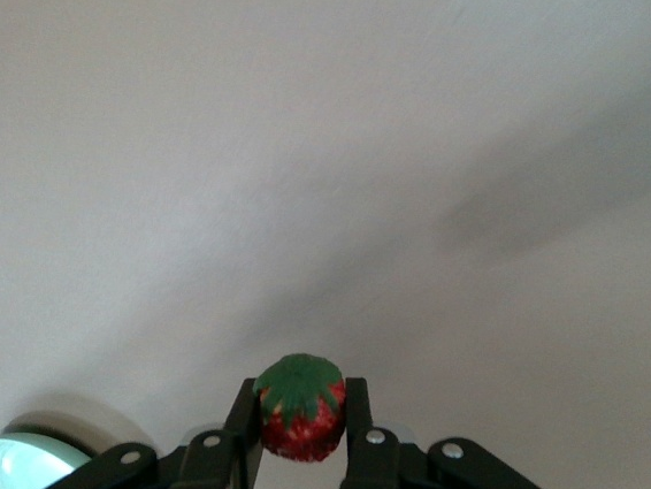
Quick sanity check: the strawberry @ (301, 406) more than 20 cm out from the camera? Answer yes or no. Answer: no
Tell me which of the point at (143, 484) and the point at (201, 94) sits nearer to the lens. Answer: the point at (143, 484)
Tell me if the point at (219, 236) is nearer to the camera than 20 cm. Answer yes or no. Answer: no
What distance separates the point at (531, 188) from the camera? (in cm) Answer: 21.9 cm
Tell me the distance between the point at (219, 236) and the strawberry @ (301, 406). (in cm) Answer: 16.1 cm
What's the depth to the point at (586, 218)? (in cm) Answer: 21.7 cm
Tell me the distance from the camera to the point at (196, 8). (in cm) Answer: 23.2 cm
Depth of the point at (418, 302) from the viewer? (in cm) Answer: 25.7 cm
